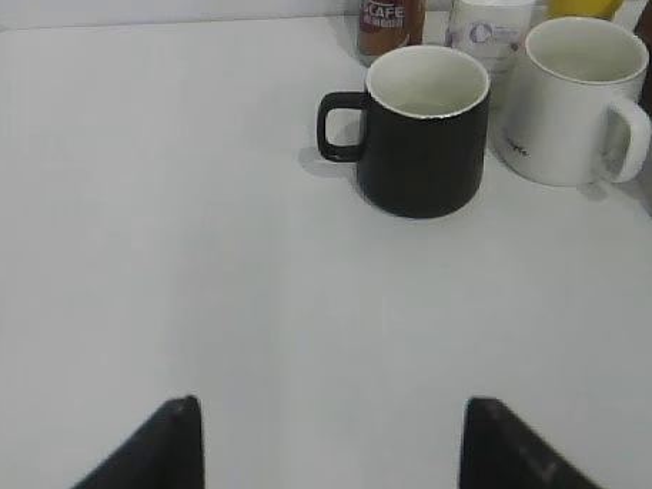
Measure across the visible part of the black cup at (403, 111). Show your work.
Real size ≈ 11.6 cm
Edges: (394, 214), (409, 48)
Size in the image = √((409 − 394)² + (214 − 48)²) = 167 px
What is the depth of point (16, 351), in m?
0.42
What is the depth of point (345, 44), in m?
0.65
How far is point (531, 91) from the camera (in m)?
0.48
